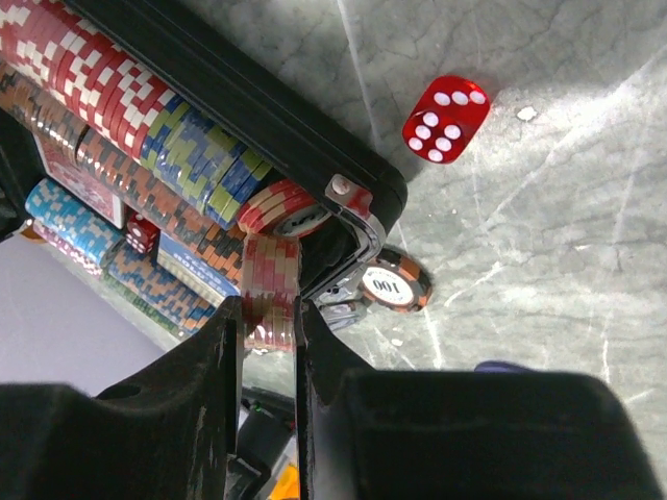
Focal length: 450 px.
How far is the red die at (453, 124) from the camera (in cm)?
11.8
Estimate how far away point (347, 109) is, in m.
0.156
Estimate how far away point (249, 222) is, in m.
0.159
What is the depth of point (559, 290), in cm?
16.5
